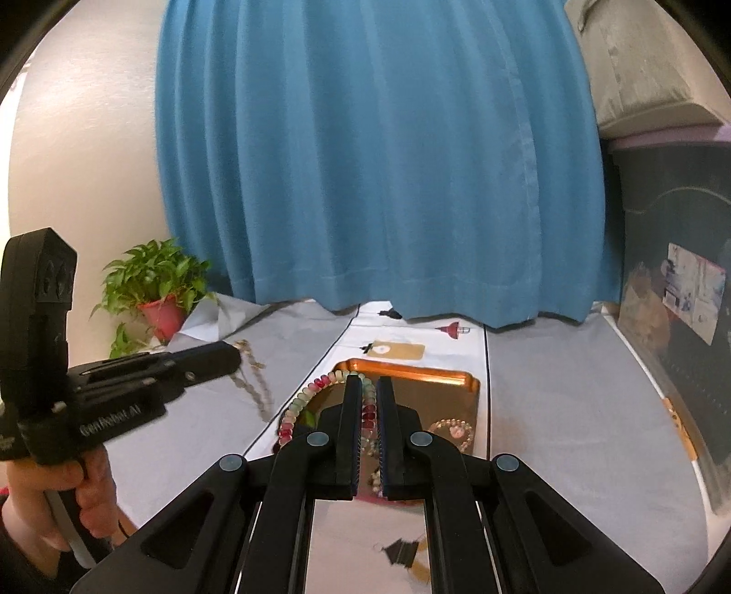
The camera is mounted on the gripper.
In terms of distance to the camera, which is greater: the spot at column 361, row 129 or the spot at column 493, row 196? The spot at column 361, row 129, it's more distant.
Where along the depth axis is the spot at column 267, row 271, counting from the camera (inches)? Somewhere near 29.5 inches.
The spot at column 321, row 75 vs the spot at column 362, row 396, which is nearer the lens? The spot at column 362, row 396, it seems.
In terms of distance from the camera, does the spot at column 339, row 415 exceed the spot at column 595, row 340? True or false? false
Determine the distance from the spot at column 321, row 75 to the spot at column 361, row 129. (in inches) Roughly 7.1 inches.
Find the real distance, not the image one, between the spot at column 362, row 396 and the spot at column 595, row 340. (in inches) Estimated: 23.8 inches.
